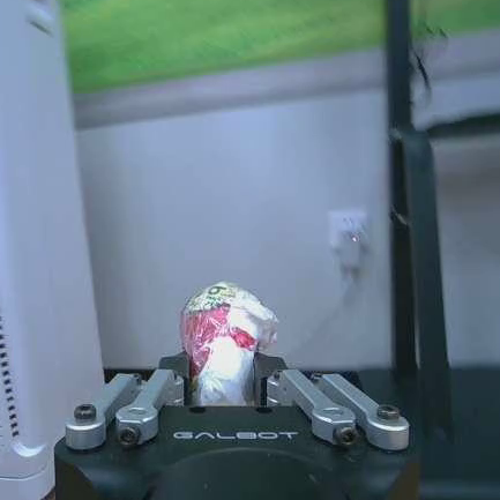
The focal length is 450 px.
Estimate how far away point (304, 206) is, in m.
1.027
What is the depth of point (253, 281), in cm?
107.7
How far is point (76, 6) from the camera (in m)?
1.066
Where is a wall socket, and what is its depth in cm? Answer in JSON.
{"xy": [343, 219], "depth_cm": 101.1}
